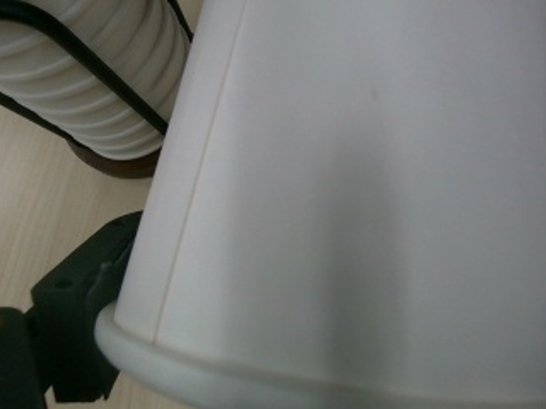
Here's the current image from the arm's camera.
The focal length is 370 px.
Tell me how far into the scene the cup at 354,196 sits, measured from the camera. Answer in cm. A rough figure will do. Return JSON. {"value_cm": 6}
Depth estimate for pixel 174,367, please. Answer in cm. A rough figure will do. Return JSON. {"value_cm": 5}
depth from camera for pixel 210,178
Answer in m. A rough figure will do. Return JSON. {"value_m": 0.06}
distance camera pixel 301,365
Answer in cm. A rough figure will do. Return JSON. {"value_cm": 5}
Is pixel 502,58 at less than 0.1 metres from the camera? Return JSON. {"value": true}
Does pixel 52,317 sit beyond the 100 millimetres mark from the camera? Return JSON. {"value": false}
